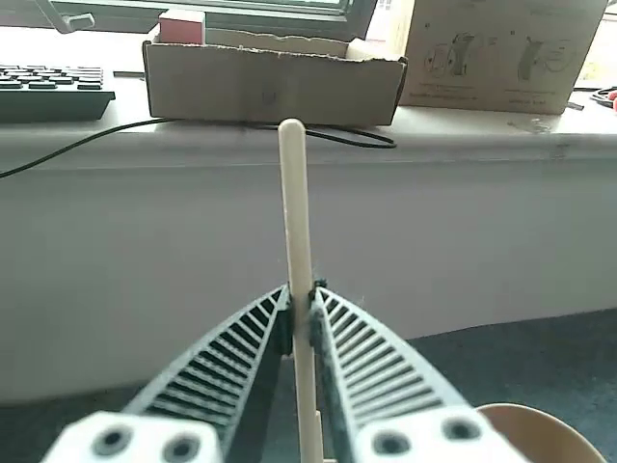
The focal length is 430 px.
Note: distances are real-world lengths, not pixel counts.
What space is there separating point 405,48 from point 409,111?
55mm

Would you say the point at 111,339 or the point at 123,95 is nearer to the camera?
the point at 123,95

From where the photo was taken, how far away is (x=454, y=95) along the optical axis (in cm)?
40.1

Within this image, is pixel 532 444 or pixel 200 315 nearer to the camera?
pixel 532 444

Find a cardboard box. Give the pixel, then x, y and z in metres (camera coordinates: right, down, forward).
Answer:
[271, 81], at (-0.025, -0.101, 0.296)

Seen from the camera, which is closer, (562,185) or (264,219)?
(264,219)

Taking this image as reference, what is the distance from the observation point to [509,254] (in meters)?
0.503

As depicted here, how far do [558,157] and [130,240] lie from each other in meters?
0.395

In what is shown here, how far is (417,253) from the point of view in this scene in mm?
466

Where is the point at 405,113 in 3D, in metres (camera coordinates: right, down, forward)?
(0.088, -0.106, 0.395)

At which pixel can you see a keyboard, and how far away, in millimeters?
(48,92), 268 millimeters

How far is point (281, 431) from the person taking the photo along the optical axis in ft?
1.346

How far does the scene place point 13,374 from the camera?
0.403 metres

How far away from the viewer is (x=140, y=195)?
350 millimetres

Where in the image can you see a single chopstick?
(294, 206)

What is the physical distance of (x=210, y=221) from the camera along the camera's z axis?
381 mm

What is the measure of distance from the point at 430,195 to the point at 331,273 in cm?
12.6

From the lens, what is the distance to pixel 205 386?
0.090 metres

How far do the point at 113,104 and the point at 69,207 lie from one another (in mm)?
89

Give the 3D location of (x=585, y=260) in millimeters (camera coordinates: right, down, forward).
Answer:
(347, 39, 547)
